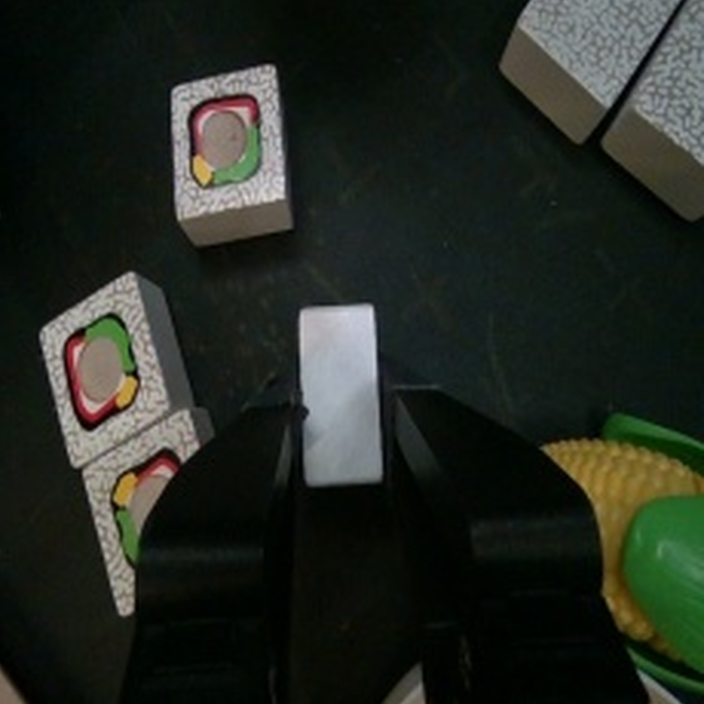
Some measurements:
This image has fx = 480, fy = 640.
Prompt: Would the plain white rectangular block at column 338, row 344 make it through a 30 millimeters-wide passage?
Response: yes

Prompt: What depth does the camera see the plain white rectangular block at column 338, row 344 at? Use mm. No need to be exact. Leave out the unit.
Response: 132

